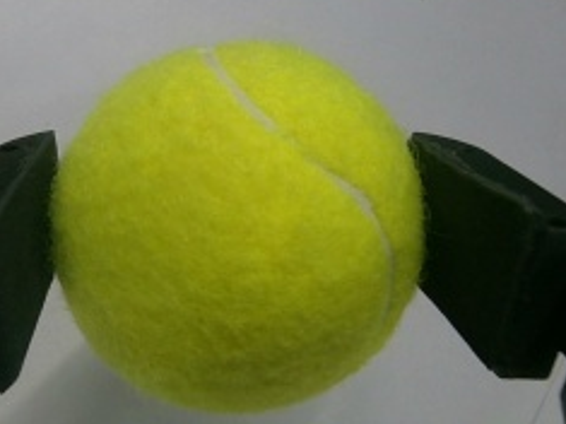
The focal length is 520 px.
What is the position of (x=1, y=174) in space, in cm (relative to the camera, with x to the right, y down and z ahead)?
(-4.7, -0.6, 8.1)

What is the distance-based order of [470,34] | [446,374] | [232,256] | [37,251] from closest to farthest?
[232,256] → [37,251] → [446,374] → [470,34]

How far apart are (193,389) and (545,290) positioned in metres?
0.05

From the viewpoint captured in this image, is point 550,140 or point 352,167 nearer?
point 352,167

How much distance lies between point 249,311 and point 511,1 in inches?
13.45

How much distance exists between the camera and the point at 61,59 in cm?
20.3

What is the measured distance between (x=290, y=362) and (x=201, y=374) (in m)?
0.01

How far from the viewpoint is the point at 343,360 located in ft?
0.25

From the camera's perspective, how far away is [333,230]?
0.220 feet

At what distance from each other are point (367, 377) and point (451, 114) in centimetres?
14.4

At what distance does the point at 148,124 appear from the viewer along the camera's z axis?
66 mm

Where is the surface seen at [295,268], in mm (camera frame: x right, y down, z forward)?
(1, 7, 65)

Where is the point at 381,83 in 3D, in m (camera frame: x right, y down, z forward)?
(0.046, -0.062, 0.263)

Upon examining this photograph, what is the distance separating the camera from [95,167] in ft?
0.22

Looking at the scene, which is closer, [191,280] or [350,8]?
[191,280]

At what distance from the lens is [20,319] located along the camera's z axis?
7.9 centimetres

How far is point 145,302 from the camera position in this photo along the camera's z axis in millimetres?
66

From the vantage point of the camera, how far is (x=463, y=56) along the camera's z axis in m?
0.30

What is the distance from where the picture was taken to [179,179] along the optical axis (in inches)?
2.49

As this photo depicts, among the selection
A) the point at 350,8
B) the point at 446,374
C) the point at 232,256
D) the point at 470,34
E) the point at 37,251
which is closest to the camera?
the point at 232,256

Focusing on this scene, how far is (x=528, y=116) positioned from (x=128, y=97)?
265mm

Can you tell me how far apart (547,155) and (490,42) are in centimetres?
7.7

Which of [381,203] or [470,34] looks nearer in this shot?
[381,203]
